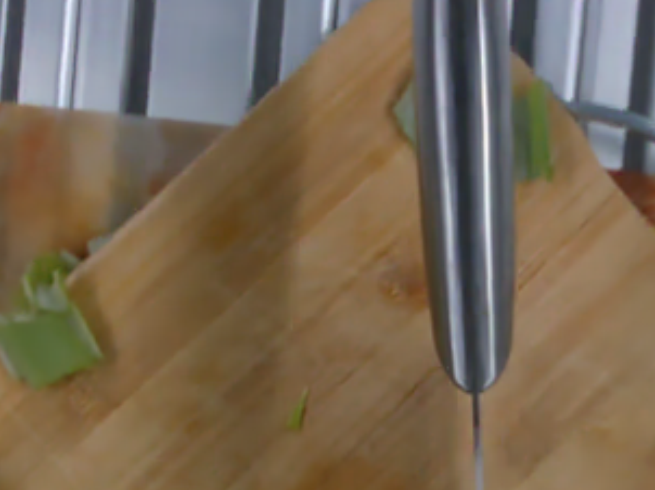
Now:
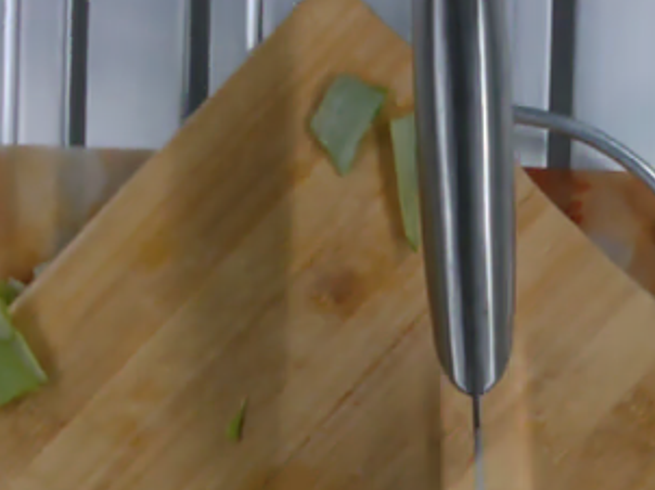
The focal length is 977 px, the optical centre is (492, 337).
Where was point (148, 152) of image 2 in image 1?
[219, 127]
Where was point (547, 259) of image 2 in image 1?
[624, 263]
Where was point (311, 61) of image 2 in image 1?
[396, 45]
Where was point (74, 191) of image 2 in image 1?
[134, 163]
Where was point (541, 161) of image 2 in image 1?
[616, 162]
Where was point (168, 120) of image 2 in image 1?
[238, 98]
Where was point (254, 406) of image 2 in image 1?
[317, 396]
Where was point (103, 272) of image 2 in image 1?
[167, 248]
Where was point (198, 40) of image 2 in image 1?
[273, 13]
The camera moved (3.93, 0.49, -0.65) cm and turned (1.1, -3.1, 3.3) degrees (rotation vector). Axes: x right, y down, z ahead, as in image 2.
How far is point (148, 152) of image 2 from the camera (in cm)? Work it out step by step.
Match in image 1: (219, 127)
Lens distortion: small
Without the rotation = (219, 127) rotated by (-1.1, 3.1, -3.3) degrees = (265, 164)
Parallax in x = 265 − 148 = 117 px
Pixels from centre = 265 − 492 = -227 px
Depth = (focal length × move right − pixels from centre × move ahead) / parallax = (977 × 3.93 − (-227) × (-0.65)) / 117 = (3839.61 − 147.55) / 117 = 3692.06 / 117 = 31.6 cm
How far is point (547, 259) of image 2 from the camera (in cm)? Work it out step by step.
Match in image 1: (624, 263)
Lens distortion: small
Without the rotation = (624, 263) rotated by (-1.1, 3.1, -3.3) degrees = (674, 272)
Parallax in x = 674 − 547 = 127 px
Pixels from centre = 674 − 492 = 182 px
Depth = (focal length × move right − pixels from centre × move ahead) / parallax = (977 × 3.93 − 182 × (-0.65)) / 127 = (3839.61 − (-118.3)) / 127 = 3957.91 / 127 = 31.2 cm
